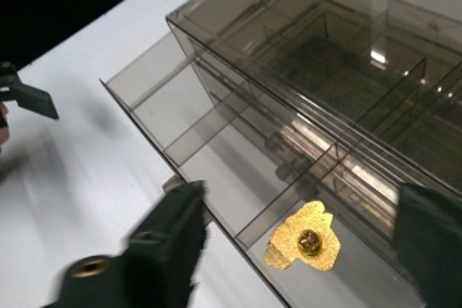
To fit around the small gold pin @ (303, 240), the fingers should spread 29 millimeters.
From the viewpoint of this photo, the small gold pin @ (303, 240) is 151 millimeters away.
